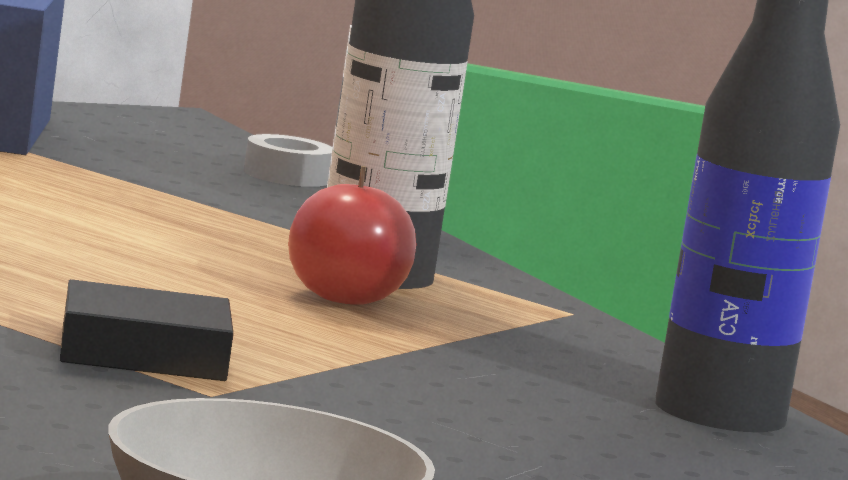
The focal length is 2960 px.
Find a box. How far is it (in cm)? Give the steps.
Position in the image: (147, 330)
Edges: (63, 320), (232, 340)
Size in the image = √((232 - 63)² + (340 - 320)²) = 170 px
True size ≈ 7.2 cm
Distance from the camera = focal length · true size / size in the image = 2960 · 7.2 / 170 = 125.4 cm
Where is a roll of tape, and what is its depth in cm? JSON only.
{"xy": [288, 160], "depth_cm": 168.7}
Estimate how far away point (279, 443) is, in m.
1.091
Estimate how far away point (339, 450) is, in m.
1.087
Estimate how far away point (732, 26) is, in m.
5.189
